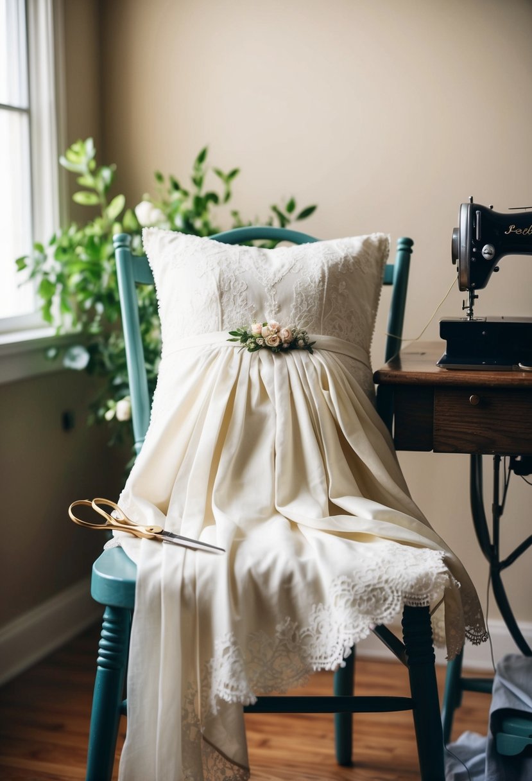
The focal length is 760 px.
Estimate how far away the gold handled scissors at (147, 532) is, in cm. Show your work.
Opposite edges: (68, 516), (224, 549)
Physical size across the view ~ 24.0 cm
Size in pixels = sqrt((224 - 68)**2 + (549 - 516)**2) = 159 px
Depth = focal length * physical size / size in pixels = 760 * 24.0 / 159 = 114.7 cm
